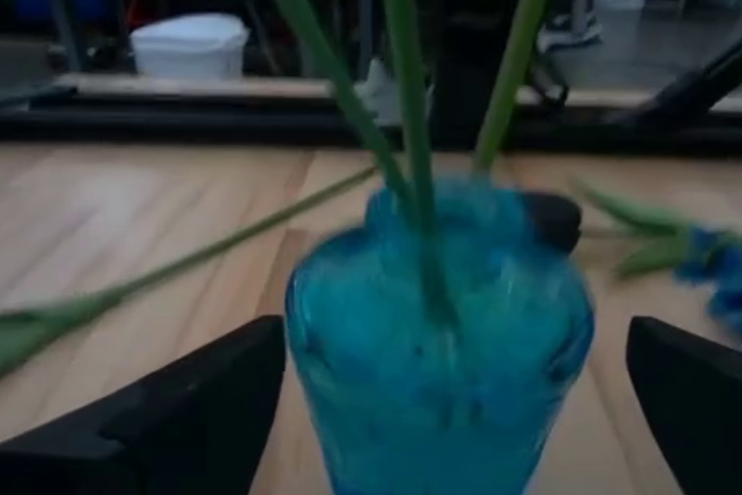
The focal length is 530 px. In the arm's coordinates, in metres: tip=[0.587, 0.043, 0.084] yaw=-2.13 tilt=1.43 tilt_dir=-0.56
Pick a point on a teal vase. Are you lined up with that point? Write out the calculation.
Teal vase: at (435, 394)
Spot straight below the gripper: (467, 344)
Gap right in the image ≈ -0.007 m
Gap up in the image ≈ -0.019 m
Image right, in the arm's axes = (cos(yaw), sin(yaw)) = (cos(-2.13), sin(-2.13)) = (-0.531, -0.848)
Image up, in the arm's axes = (-sin(yaw), cos(yaw)) = (0.848, -0.531)
Move = gap right · image right + gap up · image up = -0.007 · (-0.531, -0.848) + (-0.019) · (0.848, -0.531) = (-0.012, 0.016) m
New position = tip + move = (0.587, 0.043) + (-0.012, 0.016) = (0.575, 0.059) m
Distance to move = √((-0.012)² + 0.016²) = 0.02000 m
Lined up (within 0.02 m)? 0.02000 ≥ 0.02, so no
